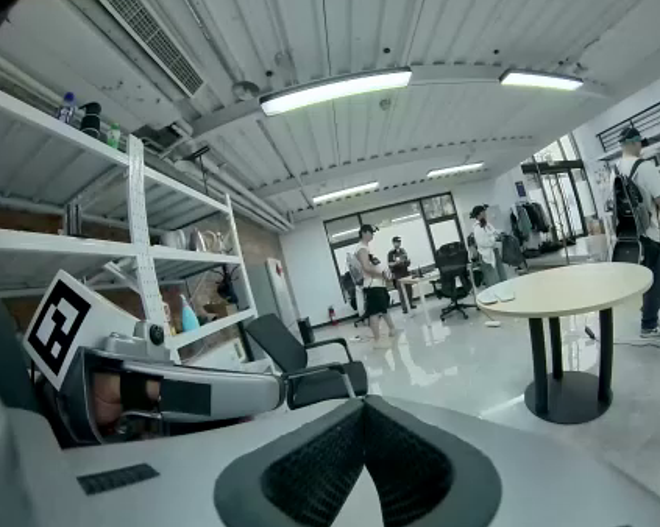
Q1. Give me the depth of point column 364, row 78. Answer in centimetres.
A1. Roughly 154.8 cm

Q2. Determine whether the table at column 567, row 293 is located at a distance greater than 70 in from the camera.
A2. No

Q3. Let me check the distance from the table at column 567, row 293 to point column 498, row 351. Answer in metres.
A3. Roughly 1.360 m

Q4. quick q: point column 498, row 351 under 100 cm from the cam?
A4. No

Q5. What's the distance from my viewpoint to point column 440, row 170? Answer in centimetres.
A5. Roughly 398.9 cm

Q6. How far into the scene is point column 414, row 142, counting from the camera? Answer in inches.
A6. Roughly 136.9 in

